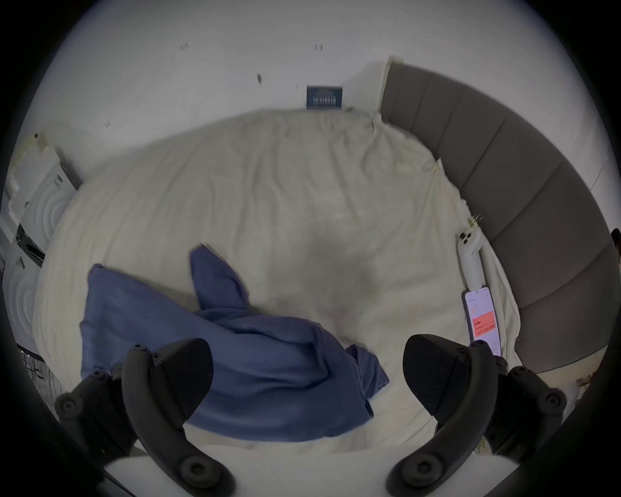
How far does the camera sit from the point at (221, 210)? around 34.8 cm
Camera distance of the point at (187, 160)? around 47.0 cm
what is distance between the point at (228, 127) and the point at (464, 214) around 84.9 cm
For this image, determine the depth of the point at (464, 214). around 31.8 cm
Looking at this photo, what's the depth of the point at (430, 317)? around 24.2 cm
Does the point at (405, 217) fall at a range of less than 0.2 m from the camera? nope
